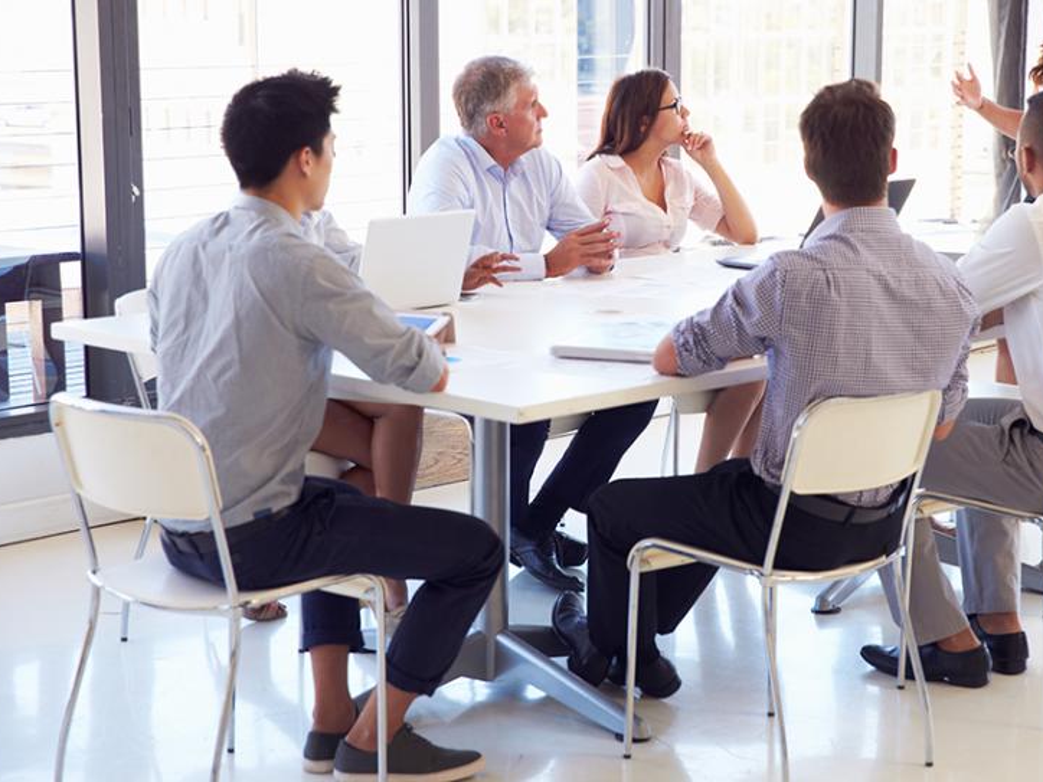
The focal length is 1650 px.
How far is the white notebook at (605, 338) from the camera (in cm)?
313.9
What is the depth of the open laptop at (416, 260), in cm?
342.2
